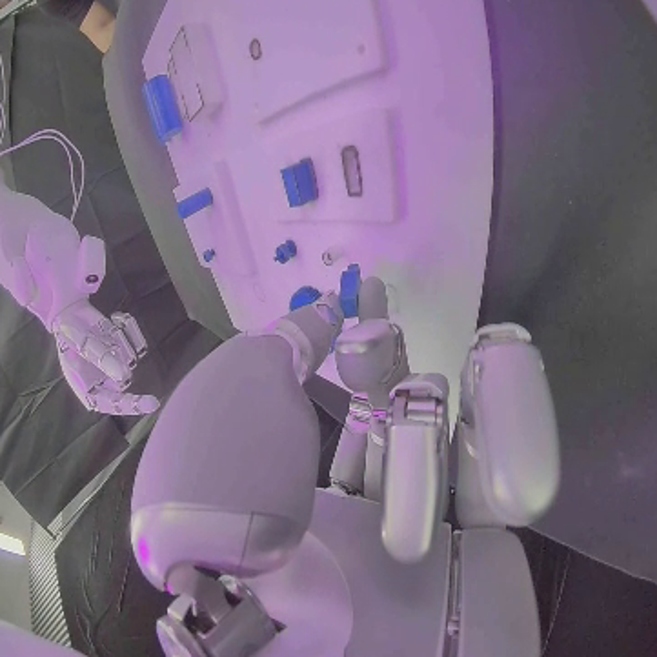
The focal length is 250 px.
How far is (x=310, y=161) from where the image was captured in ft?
0.478

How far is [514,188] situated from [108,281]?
1230 millimetres

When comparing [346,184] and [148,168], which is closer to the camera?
[346,184]

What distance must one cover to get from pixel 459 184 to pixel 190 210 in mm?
237

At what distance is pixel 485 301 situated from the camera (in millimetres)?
129

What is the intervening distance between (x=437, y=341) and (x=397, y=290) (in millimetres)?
40

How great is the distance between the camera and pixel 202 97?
15.8cm

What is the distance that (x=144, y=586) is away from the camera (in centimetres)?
49.8

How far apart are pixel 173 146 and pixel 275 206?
0.213 metres

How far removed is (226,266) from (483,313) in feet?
0.915

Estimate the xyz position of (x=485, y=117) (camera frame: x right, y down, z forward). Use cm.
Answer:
(6.9, -7.6, 8.2)

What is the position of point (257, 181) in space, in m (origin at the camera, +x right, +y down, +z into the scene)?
(-0.060, -0.103, 0.194)

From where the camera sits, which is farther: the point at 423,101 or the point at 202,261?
the point at 202,261

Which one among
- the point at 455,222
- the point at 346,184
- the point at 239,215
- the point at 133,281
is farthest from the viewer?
the point at 133,281

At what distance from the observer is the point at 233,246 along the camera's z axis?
0.257 m

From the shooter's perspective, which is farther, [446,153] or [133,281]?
[133,281]

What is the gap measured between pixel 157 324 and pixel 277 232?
1168 mm

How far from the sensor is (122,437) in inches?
34.97

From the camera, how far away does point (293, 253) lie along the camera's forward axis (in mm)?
213

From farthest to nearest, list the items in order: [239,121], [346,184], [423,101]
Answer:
[239,121] → [346,184] → [423,101]

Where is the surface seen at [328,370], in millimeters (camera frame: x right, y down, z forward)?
(0, 38, 278)

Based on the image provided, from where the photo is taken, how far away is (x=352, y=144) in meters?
0.124

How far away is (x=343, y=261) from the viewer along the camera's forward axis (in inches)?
7.22
